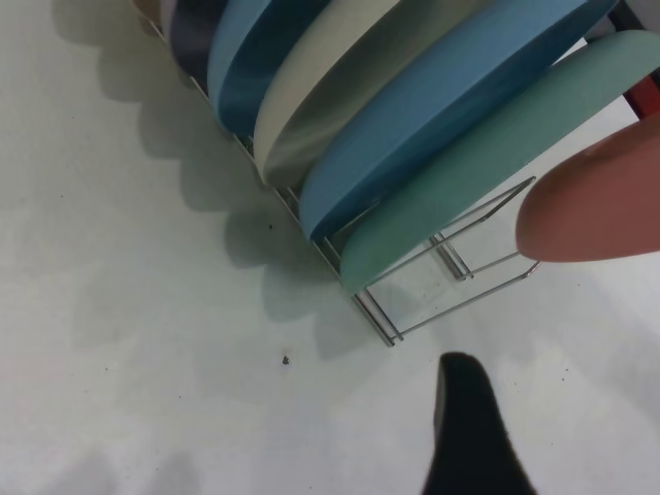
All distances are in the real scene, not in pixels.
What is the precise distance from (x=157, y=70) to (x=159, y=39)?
0.021 meters

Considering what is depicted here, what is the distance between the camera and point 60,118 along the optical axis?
32.9 centimetres

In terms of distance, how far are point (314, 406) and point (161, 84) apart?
0.204 m

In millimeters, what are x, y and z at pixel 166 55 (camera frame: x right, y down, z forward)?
(-100, -117, 373)

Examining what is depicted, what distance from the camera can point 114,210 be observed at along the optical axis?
32.9cm

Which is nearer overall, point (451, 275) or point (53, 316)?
point (53, 316)

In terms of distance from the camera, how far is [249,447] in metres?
0.326

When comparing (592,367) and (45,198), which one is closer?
(45,198)

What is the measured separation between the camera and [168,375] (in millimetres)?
316

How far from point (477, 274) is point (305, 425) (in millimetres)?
176

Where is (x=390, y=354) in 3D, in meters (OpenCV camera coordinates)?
(0.033, 0.062, 0.390)

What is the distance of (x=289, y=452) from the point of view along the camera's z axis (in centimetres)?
33.6

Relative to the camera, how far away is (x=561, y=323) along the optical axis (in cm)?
47.7

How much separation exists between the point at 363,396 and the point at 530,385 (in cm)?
13.8

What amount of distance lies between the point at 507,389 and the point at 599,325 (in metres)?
0.118

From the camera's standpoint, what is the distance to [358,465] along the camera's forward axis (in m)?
0.355

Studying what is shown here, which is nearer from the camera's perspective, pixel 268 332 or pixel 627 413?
pixel 268 332

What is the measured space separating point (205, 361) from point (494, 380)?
20.1cm

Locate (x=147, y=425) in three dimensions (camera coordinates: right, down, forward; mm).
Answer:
(-90, 82, 304)

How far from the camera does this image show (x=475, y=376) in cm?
11.3

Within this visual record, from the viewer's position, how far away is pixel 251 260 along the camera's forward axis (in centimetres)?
36.0
